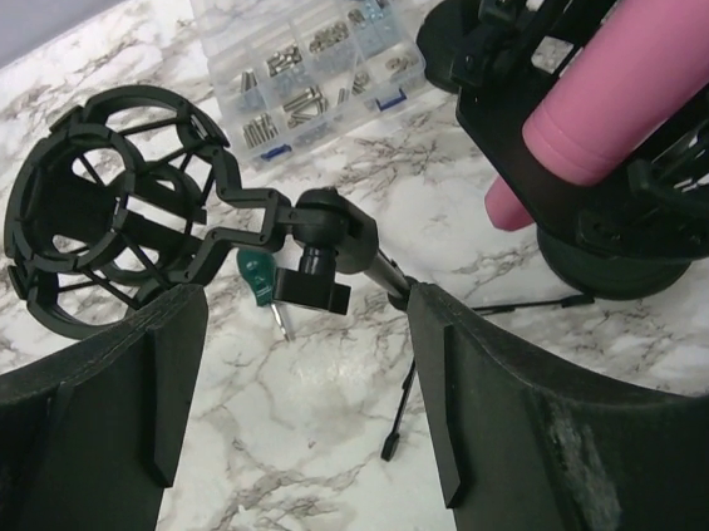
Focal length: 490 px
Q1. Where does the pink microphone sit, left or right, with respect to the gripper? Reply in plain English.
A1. Relative to the end effector, the pink microphone falls on the right.

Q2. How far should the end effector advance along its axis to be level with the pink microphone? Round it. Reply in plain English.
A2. Counting only the direction the gripper points, the pink microphone is ahead of the jaw tips by 4 cm.

